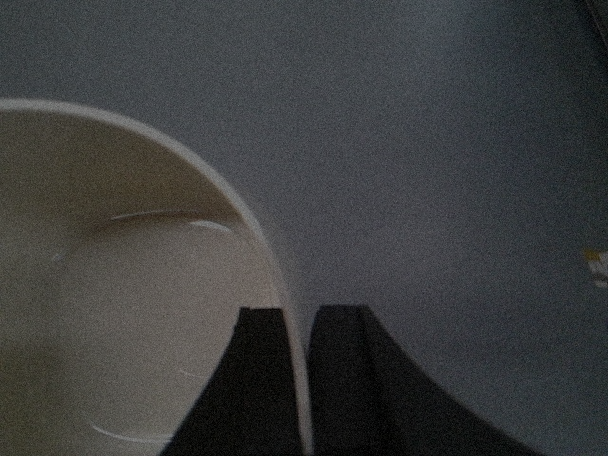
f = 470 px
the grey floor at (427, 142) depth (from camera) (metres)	1.41
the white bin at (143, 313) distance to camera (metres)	0.17
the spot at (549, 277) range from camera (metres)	1.15
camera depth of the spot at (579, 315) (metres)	1.09
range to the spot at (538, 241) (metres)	1.21
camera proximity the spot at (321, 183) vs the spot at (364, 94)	spot at (321, 183)
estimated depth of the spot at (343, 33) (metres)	1.72
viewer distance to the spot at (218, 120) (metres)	1.46
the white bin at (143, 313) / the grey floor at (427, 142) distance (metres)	1.33
